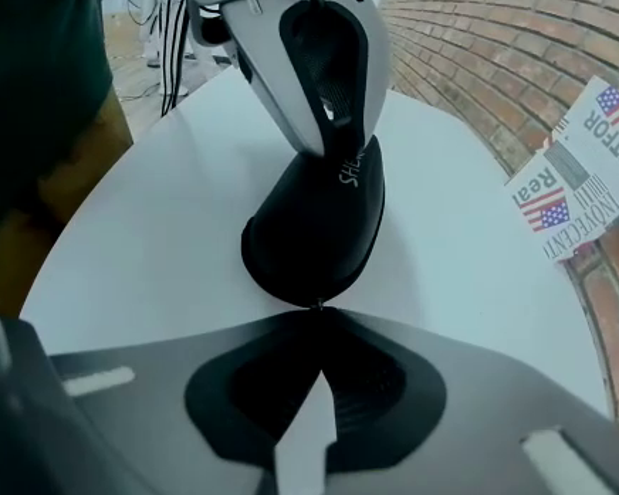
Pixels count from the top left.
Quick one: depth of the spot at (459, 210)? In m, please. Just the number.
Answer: 0.229
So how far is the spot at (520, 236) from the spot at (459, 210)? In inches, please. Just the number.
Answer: 4.9
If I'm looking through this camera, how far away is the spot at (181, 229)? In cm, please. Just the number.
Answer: 14.7
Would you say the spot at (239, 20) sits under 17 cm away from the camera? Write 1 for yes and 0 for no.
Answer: 1
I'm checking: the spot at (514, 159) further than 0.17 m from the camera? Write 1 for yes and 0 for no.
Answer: 1
